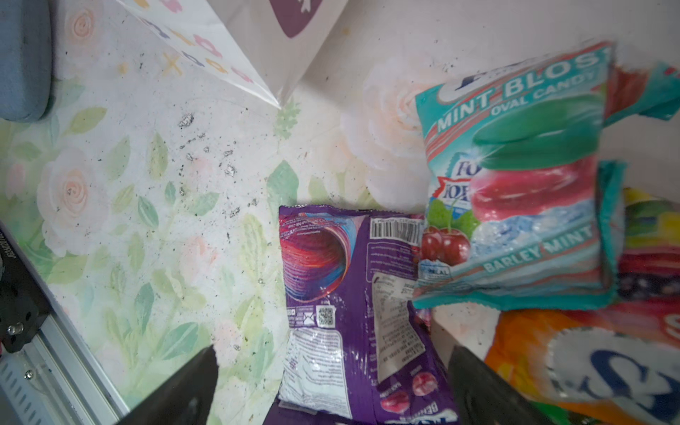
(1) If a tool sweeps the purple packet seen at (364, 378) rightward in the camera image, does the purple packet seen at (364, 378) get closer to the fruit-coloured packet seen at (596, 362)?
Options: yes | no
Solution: yes
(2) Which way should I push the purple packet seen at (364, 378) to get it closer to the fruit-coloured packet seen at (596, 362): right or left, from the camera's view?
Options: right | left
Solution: right
